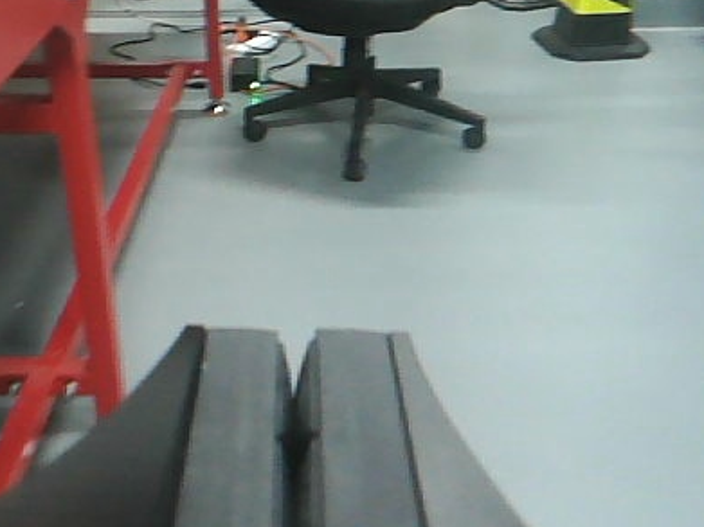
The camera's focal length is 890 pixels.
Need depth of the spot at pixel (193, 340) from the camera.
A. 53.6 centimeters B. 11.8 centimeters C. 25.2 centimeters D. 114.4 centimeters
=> B. 11.8 centimeters
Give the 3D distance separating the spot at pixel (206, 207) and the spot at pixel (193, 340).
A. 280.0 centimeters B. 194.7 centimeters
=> B. 194.7 centimeters
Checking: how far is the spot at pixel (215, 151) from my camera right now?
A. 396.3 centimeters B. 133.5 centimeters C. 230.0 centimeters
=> C. 230.0 centimeters
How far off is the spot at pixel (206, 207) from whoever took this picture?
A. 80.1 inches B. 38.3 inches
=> A. 80.1 inches
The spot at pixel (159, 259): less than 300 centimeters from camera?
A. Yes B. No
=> A. Yes
